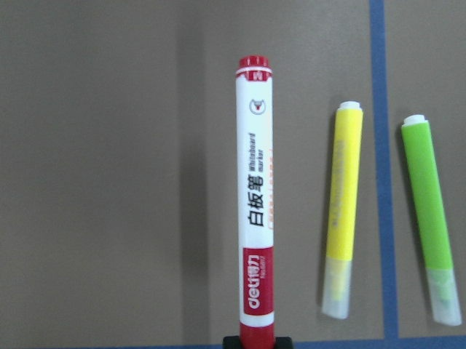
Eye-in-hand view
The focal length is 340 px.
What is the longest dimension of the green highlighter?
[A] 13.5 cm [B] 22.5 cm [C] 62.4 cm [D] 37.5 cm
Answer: [A] 13.5 cm
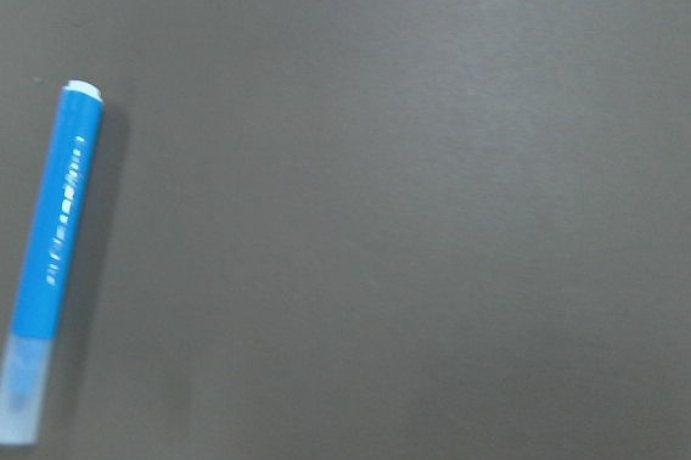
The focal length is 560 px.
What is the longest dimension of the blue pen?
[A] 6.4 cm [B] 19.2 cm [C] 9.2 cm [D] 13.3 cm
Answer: [D] 13.3 cm
